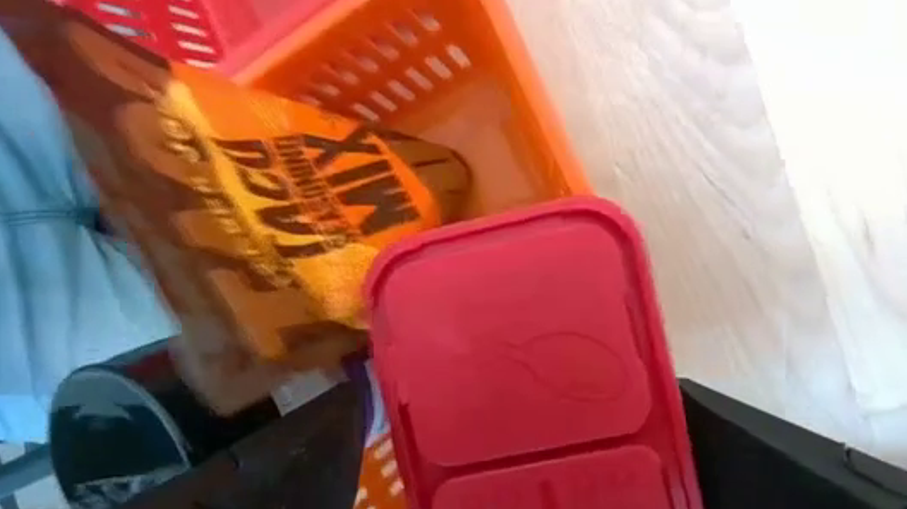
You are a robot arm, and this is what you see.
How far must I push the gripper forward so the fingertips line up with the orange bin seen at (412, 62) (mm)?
87
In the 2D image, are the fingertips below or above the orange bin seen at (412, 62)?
Below
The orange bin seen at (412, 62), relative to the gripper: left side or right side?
left
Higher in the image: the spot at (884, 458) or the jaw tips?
The jaw tips
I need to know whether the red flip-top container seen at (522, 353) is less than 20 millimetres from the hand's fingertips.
Nope
